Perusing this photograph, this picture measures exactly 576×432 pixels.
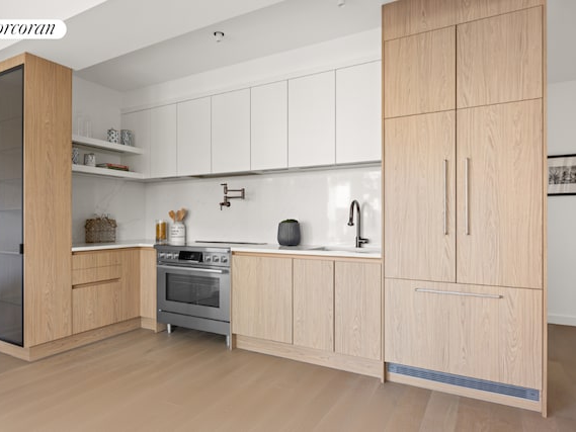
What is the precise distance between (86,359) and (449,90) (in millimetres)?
3243

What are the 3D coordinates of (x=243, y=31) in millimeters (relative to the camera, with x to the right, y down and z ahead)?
(-355, -1466, 2991)

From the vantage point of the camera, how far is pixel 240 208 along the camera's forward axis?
12.8 feet

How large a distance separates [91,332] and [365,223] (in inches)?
102

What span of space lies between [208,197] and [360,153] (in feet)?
6.01

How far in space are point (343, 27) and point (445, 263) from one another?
195 centimetres

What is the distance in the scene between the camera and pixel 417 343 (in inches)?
96.0

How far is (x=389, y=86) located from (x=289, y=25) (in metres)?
0.98

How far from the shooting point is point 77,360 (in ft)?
9.47

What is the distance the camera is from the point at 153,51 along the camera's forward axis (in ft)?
10.8

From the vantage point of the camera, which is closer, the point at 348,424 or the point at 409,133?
the point at 348,424

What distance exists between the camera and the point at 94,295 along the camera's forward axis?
3.31 meters

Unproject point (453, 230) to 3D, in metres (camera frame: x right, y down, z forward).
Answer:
(1.01, 0.09, 2.34)

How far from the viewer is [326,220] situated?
345 centimetres

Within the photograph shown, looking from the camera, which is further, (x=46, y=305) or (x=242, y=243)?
(x=242, y=243)

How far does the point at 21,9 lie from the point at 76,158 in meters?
1.30

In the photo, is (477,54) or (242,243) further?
(242,243)

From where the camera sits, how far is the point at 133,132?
13.8 feet

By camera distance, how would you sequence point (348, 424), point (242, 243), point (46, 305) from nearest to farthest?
point (348, 424), point (46, 305), point (242, 243)

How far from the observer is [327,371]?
273cm

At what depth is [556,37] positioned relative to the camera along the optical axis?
308 cm

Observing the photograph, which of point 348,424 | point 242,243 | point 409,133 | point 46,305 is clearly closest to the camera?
point 348,424

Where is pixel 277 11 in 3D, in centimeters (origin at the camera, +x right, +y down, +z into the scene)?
(-7, -146, 269)
